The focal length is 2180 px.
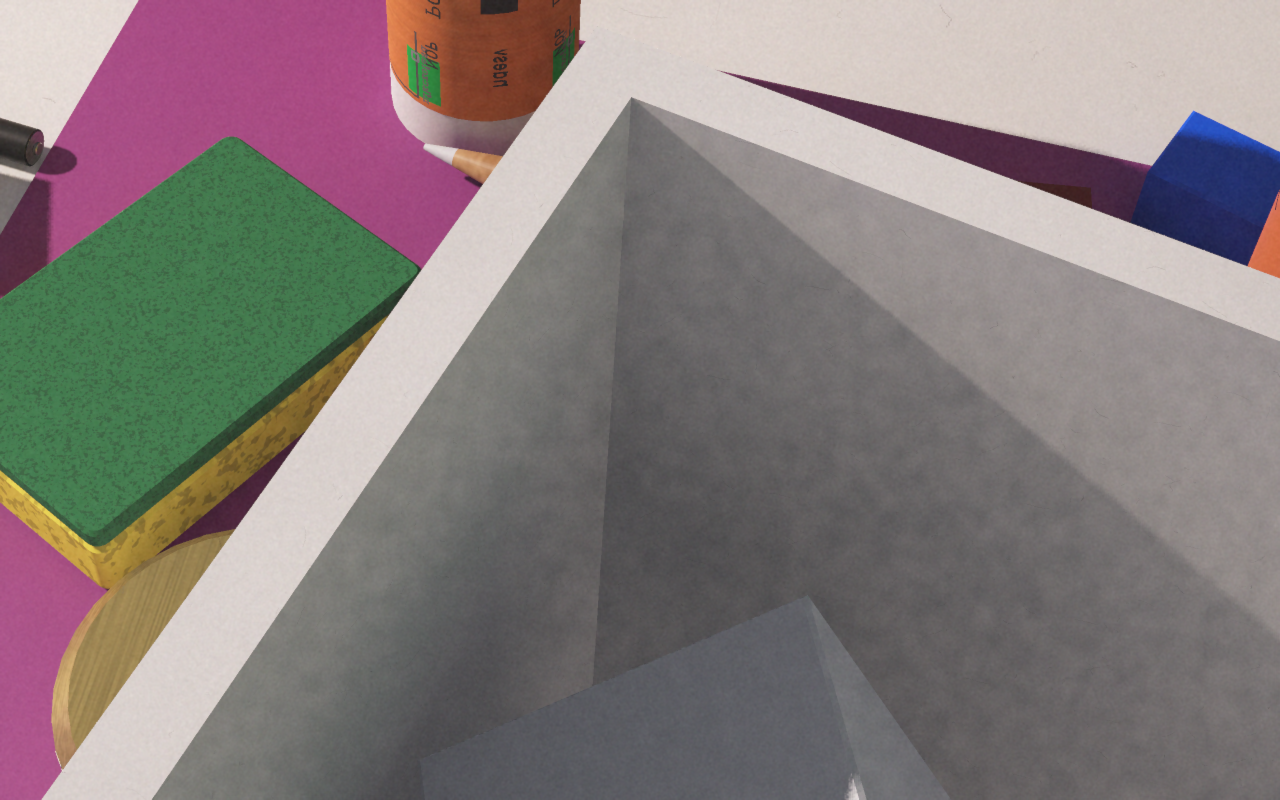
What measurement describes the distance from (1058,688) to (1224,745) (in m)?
0.029

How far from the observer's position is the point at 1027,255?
304 mm

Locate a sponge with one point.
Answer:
(180, 353)

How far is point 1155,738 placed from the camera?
0.376 metres

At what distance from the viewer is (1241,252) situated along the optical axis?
0.583 m

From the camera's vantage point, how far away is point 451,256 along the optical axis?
296mm

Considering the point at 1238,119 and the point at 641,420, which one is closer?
the point at 641,420

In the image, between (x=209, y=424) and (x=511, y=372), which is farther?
(x=209, y=424)

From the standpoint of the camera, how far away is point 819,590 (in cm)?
38.9

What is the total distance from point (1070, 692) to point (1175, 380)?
87 millimetres

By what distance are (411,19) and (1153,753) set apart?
0.293m

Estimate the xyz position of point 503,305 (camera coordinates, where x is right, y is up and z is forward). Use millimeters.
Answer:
(-19, 13, 297)

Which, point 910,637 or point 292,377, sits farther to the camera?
point 292,377

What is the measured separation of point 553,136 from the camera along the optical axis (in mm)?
310

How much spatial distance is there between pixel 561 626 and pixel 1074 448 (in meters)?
0.115

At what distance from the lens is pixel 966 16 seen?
0.653 m

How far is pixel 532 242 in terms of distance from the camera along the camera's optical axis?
0.979 feet

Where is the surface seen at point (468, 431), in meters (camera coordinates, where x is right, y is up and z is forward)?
(-0.024, -0.004, 0.304)
